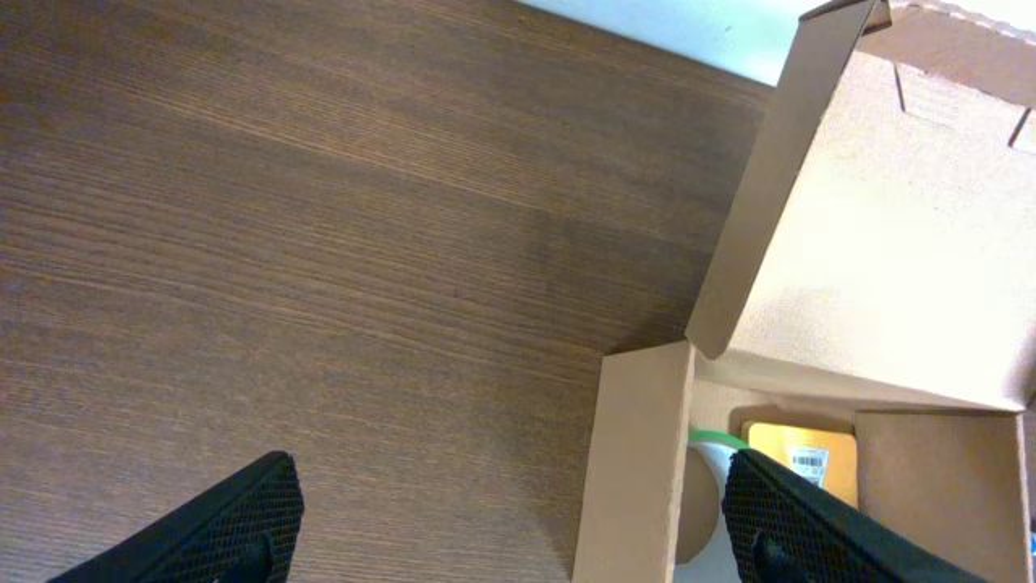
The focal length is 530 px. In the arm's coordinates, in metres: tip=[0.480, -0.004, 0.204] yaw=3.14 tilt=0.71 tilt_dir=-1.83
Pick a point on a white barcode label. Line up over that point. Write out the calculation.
White barcode label: at (806, 459)
Where the gripper would land: (436, 431)
Gap right in the image ≈ 0.230 m
Gap up in the image ≈ -0.016 m
Image right, in the arm's axes = (cos(yaw), sin(yaw)) = (cos(3.14), sin(3.14)) = (-1.000, 0.002)
Image up, in the arm's axes = (-sin(yaw), cos(yaw)) = (-0.002, -1.000)
Move = gap right × image right + gap up × image up = 0.230 × (-1.000, 0.002) + (-0.016) × (-0.002, -1.000) = (-0.230, 0.016) m
Target = tip + move = (0.480, -0.004) + (-0.230, 0.016) = (0.250, 0.012) m
Length of the move = √((-0.230)² + 0.016²) = 0.231 m
Lined up before the move (within 0.02 m)? 0.231 ≥ 0.02, so no
